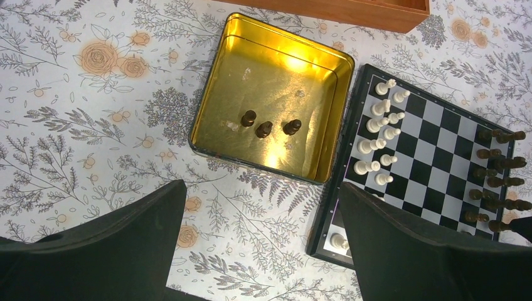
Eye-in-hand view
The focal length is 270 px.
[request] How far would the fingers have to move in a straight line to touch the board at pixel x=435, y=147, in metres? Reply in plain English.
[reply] The gap between the jaw tips and the board at pixel x=435, y=147 is about 0.352 metres.
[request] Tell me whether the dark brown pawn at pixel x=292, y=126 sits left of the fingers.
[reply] no
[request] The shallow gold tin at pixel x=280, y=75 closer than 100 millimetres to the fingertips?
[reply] no
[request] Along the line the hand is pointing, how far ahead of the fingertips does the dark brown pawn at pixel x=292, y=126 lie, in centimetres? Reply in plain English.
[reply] The fingertips would draw level with the dark brown pawn at pixel x=292, y=126 after a forward move of 15.9 centimetres.
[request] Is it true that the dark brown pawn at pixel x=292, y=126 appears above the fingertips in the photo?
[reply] Yes.
